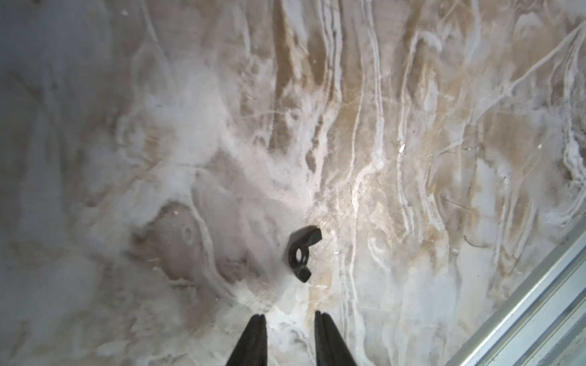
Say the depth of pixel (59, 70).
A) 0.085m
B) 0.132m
A
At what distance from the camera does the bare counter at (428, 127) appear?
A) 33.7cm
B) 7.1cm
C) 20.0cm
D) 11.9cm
D
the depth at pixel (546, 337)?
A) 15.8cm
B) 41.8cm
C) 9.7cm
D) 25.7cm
A
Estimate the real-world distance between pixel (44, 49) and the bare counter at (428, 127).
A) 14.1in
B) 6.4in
B
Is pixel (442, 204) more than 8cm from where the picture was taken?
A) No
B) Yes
B
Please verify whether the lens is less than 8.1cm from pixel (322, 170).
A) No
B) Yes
A
